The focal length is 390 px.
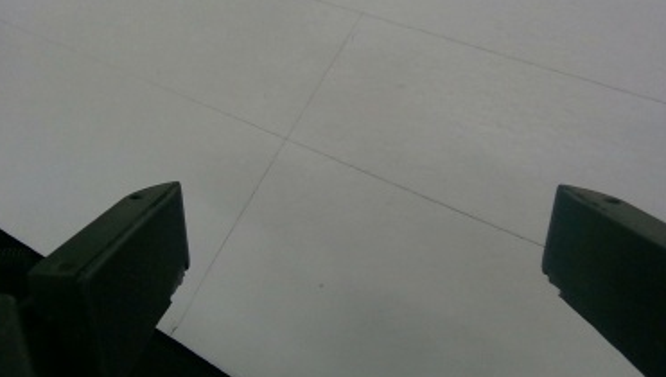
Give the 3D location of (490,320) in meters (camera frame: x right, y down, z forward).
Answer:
(0.066, 0.055, 0.165)

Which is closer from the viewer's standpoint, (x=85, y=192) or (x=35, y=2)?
(x=85, y=192)

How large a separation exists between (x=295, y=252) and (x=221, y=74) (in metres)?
0.12

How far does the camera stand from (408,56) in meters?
0.22

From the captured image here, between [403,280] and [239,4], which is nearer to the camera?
[403,280]

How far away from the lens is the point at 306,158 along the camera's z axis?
7.89 inches

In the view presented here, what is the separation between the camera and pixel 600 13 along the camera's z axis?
8.45 inches

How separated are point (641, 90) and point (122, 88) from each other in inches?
11.16

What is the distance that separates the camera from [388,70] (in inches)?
8.46

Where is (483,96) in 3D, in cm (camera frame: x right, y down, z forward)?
(7.9, -4.8, 20.3)

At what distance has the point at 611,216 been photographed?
0.08 meters

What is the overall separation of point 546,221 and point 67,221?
0.775 ft

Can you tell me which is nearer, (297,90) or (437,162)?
(437,162)

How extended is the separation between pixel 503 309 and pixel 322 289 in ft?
0.25

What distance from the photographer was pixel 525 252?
6.83 inches

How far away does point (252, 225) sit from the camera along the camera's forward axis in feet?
0.63

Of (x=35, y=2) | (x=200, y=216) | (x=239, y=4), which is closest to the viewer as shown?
(x=200, y=216)

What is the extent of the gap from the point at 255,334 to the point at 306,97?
4.85 inches

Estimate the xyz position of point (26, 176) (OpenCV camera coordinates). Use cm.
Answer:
(-17.1, -0.7, 21.4)

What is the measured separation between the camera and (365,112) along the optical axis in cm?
20.7

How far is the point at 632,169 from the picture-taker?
0.596 feet

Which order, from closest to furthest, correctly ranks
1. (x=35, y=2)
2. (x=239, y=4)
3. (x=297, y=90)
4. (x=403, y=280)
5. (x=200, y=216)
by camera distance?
(x=403, y=280), (x=200, y=216), (x=297, y=90), (x=239, y=4), (x=35, y=2)

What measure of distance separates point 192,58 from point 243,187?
0.308 ft
